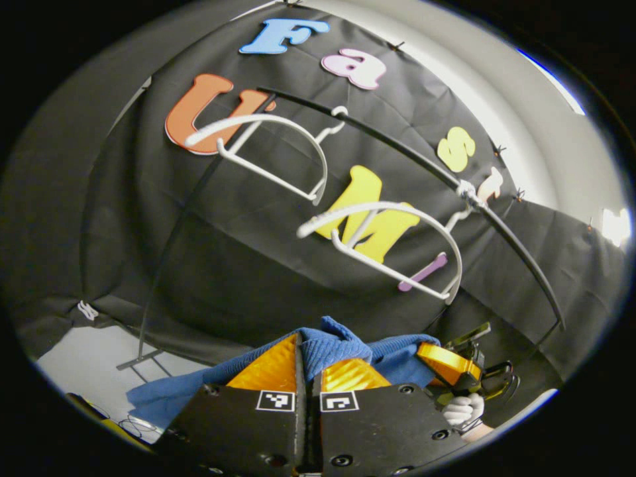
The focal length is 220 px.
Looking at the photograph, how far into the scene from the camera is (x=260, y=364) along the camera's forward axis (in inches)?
3.63

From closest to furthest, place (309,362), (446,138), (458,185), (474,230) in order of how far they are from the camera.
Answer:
(309,362)
(458,185)
(446,138)
(474,230)

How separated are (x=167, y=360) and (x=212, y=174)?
103.5 cm

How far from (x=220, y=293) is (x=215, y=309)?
0.10 metres

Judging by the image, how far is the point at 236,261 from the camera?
668 mm

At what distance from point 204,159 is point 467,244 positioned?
3.505 ft

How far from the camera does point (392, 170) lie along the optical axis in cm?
64.0

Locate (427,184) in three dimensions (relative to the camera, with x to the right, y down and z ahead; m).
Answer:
(0.405, -0.226, 0.683)

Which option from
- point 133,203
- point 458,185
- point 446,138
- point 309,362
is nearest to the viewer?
point 309,362

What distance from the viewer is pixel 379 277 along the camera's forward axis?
0.78 meters

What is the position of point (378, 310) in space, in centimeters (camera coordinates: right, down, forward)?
(26.2, 34.8, 83.4)

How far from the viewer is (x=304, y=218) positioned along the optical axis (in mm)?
650

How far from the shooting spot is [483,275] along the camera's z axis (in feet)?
2.68

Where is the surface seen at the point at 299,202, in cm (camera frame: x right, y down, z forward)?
(-5.6, -12.4, 62.7)

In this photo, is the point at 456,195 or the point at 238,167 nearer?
the point at 238,167

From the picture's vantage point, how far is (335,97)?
518mm

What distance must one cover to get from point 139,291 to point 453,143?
4.884 feet

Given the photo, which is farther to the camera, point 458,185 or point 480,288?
point 480,288

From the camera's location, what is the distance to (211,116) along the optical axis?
46.7 centimetres

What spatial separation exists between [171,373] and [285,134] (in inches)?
49.48

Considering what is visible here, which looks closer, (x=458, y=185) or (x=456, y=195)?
(x=458, y=185)

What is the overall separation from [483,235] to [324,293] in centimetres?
79.9

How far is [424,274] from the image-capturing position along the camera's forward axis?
0.80 metres
